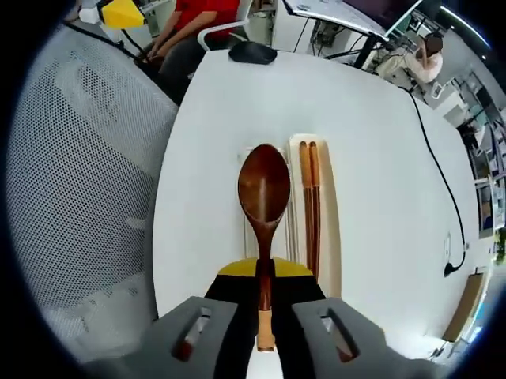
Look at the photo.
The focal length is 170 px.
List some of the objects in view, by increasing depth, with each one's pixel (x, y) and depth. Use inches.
- wooden chopstick: [306, 174], 7.9 in
- wooden chopstick: [313, 148], 8.2 in
- black computer mouse: [247, 51], 10.0 in

